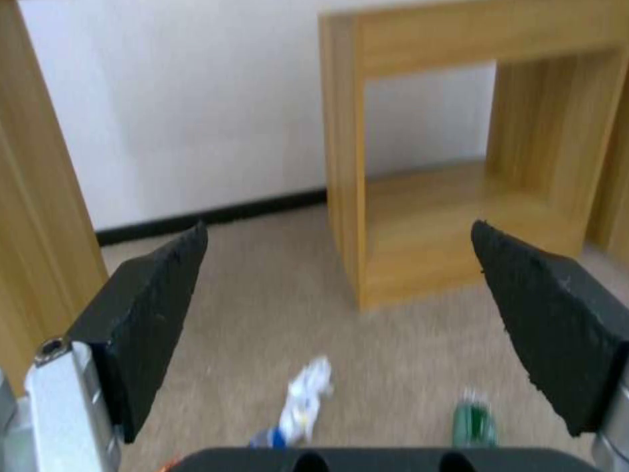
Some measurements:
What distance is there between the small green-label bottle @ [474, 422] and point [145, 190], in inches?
About 40.0in
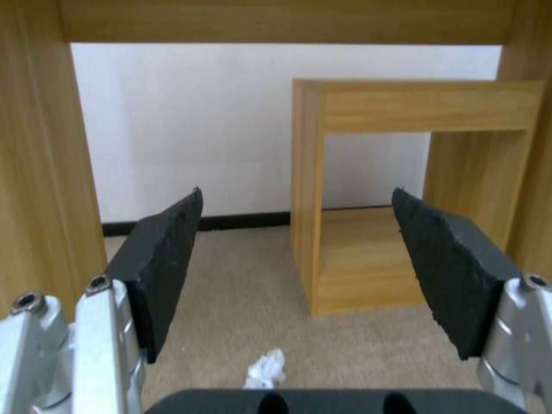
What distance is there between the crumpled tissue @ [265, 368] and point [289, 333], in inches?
About 6.2in
